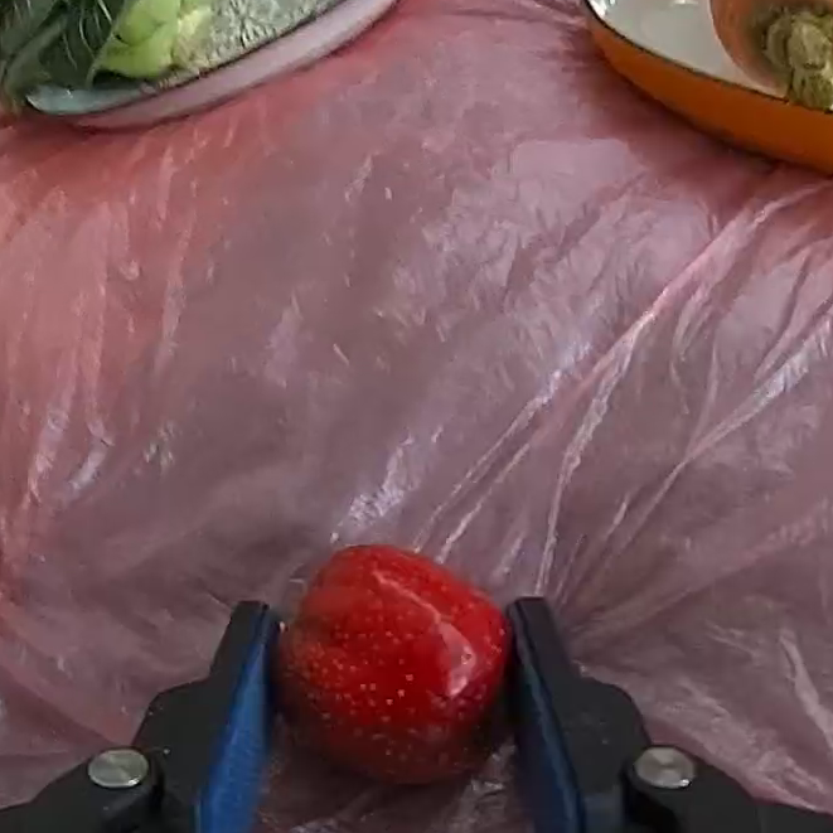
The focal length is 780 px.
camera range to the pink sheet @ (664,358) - 5.3 in
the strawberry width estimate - 1.2 in
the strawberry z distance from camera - 3.9 in
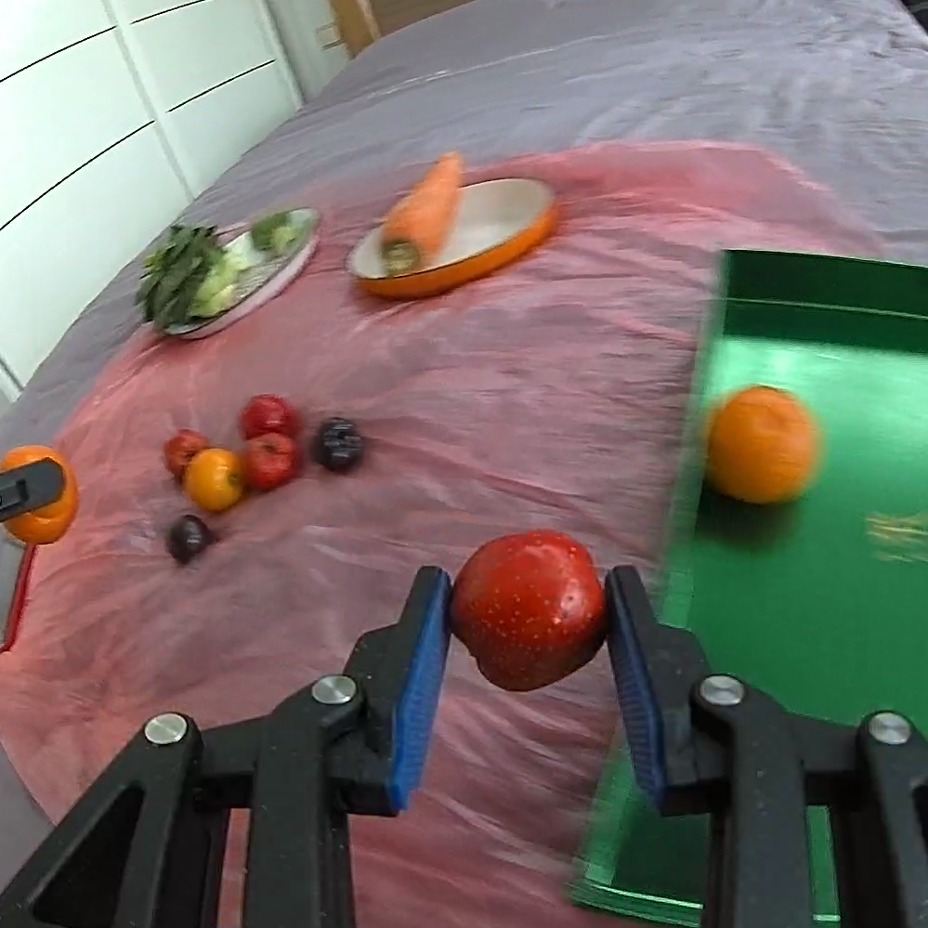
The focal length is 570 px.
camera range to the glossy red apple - 4.0 in
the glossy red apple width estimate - 1.2 in
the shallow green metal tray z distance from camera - 6.5 in
